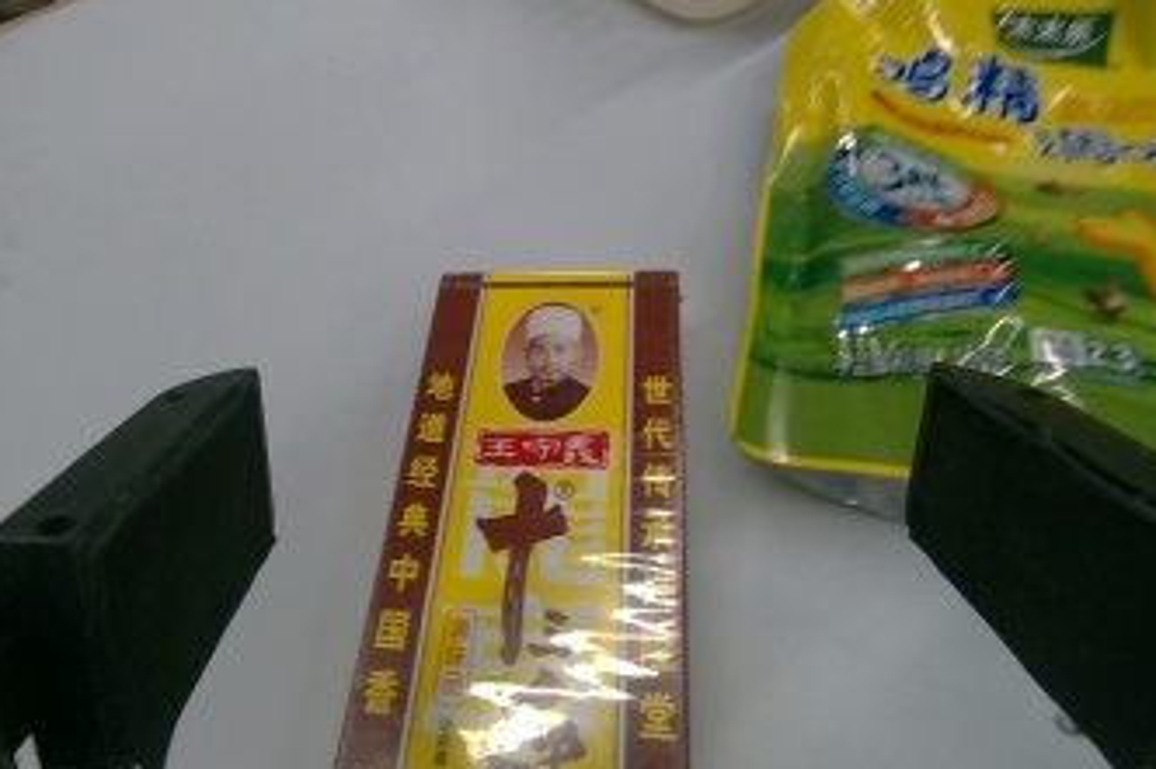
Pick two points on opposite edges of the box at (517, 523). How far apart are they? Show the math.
Real span ≈ 5.6 cm
Endpoints: (391, 523), (680, 523)
Span in pixels = 680 − 391 = 289 px
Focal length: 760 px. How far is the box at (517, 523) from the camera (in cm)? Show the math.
Depth = focal length × real span / span in pixels = 760 × 5.6 / 289 = 14.7 cm
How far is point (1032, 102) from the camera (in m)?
0.20
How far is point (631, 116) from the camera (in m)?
0.26
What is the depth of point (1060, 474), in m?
0.07
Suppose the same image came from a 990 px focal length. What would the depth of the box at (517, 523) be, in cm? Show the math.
Depth = focal length × real span / span in pixels = 990 × 5.6 / 289 = 19.2 cm
